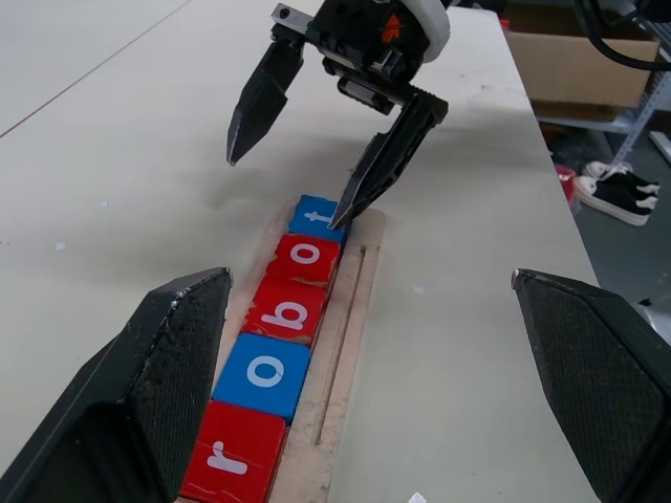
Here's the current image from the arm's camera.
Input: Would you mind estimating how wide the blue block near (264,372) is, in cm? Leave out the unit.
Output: 3.0
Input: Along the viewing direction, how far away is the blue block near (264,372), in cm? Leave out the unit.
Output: 15.7
